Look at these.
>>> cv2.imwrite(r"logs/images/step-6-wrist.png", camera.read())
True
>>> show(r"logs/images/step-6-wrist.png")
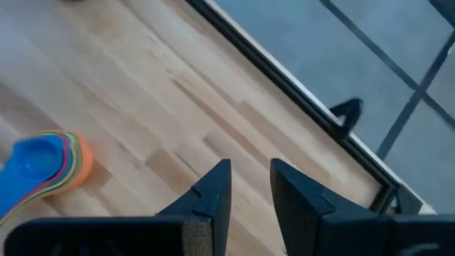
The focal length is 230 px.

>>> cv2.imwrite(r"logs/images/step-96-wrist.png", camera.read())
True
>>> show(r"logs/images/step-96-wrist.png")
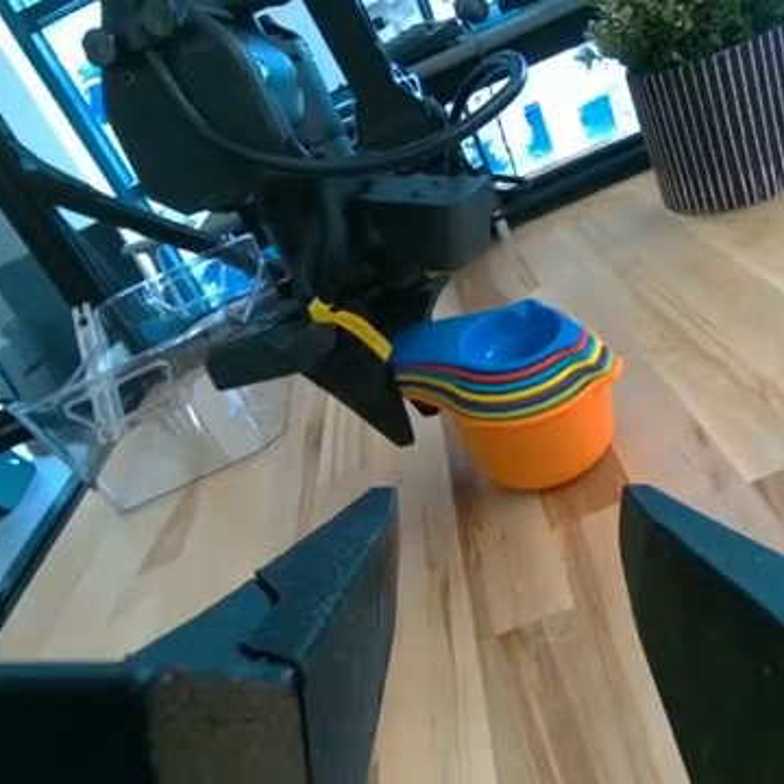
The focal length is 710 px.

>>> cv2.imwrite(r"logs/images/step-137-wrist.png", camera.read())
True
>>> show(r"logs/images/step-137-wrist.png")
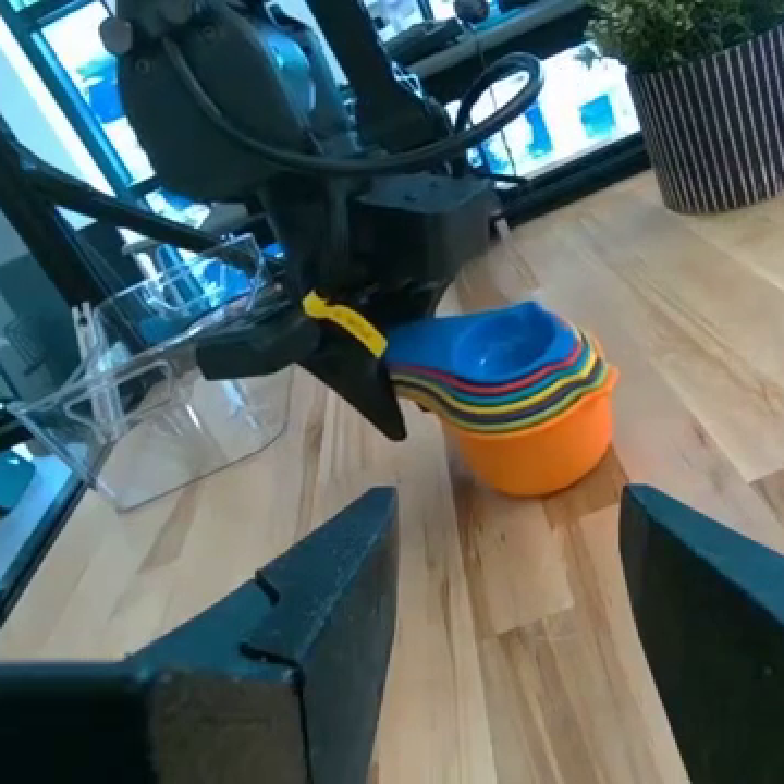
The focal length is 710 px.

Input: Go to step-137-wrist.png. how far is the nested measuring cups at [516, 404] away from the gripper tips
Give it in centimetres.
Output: 21.9 centimetres.
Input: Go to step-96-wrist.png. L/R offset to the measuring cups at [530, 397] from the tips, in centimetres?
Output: Right by 2.5 centimetres.
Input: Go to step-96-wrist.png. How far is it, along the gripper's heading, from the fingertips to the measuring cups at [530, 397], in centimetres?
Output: 21.1 centimetres.
